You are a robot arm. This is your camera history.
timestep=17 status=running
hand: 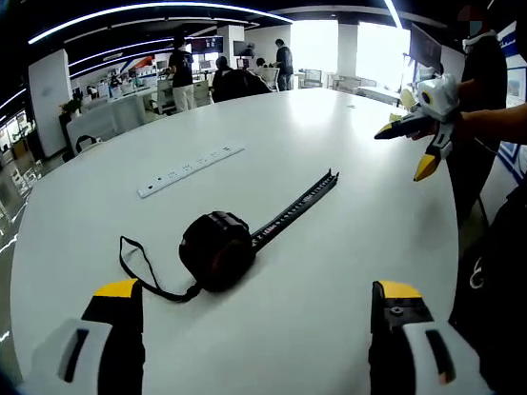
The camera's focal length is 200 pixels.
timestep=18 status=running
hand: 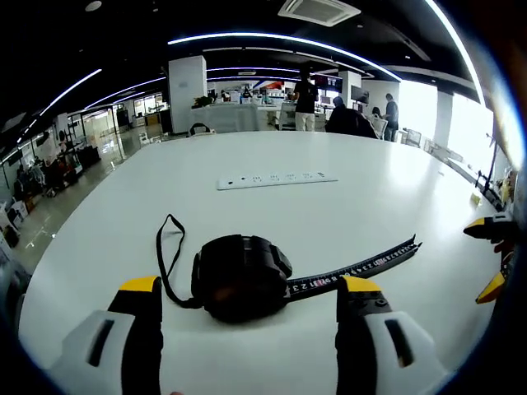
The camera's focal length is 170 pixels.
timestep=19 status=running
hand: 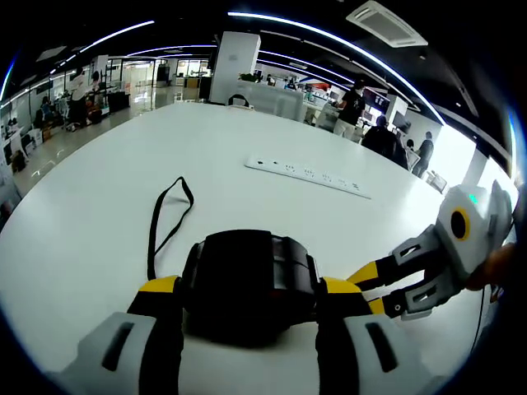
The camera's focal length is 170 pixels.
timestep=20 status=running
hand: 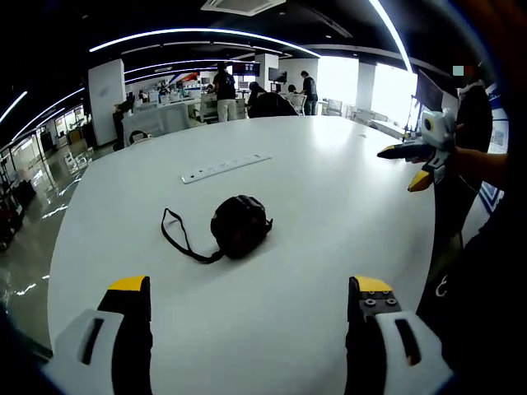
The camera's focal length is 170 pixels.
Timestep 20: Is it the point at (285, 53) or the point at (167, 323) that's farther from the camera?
the point at (285, 53)

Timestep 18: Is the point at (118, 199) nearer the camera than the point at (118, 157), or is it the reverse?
the point at (118, 199)

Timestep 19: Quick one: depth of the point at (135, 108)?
~309.6 centimeters

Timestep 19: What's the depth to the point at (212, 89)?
~422.2 centimeters

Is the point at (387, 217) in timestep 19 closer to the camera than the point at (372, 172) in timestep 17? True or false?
true

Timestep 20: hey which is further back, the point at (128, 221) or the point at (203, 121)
the point at (203, 121)

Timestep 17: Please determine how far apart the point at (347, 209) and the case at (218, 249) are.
~24.7 centimeters

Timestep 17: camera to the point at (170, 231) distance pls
~30.1 centimeters

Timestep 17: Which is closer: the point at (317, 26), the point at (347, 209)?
the point at (347, 209)

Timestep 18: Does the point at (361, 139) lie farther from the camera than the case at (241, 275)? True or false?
true

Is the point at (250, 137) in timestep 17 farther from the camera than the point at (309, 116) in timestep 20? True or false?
false

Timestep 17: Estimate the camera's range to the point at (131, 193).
~38.0 centimeters

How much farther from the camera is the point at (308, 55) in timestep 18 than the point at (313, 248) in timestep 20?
339.3 centimeters

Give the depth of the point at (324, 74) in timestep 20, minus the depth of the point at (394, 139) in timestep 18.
159.2 centimeters

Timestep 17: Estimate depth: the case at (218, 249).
~19.7 centimeters

